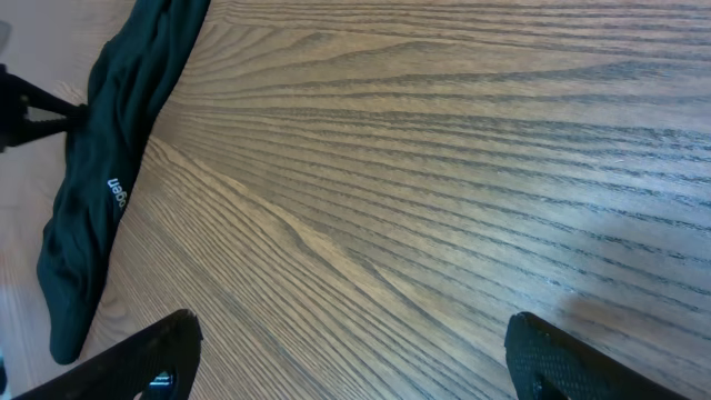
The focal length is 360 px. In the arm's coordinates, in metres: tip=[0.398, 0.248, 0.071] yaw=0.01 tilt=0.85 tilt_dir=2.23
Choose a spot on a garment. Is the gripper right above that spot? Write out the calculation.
Garment: at (137, 70)
Spot straight below the gripper: (455, 308)
Gap right in the image ≈ -0.317 m
Gap up in the image ≈ 0.217 m
Image right, in the arm's axes = (cos(yaw), sin(yaw)) = (cos(0.01), sin(0.01)) = (1.000, 0.010)
Image up, in the arm's axes = (-sin(yaw), cos(yaw)) = (-0.010, 1.000)
Move = gap right × image right + gap up × image up = -0.317 × (1.000, 0.010) + 0.217 × (-0.010, 1.000) = (-0.319, 0.214) m
Goal = tip + move = (0.398, 0.248) + (-0.319, 0.214) = (0.079, 0.462) m
Distance to move = √((-0.319)² + 0.214²) = 0.384 m
Lined up (within 0.02 m)? 0.384 ≥ 0.02, so no
